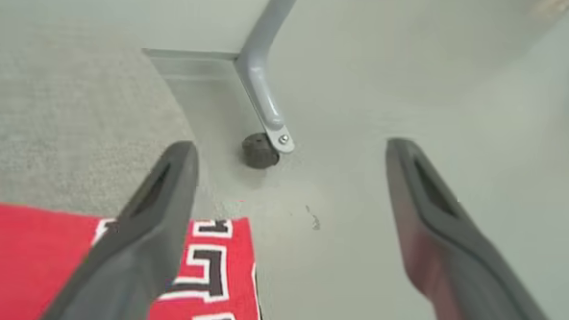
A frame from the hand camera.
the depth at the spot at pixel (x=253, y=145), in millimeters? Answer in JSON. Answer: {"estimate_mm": 776}
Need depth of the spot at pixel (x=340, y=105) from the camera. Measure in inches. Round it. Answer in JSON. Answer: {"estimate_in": 43}
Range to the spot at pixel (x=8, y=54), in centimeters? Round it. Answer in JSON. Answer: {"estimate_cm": 26}
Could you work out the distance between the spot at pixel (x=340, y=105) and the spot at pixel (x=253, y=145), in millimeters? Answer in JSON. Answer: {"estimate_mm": 382}
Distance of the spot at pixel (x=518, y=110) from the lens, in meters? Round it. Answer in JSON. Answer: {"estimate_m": 1.48}
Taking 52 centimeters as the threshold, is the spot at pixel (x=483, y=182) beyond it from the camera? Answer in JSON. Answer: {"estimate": true}
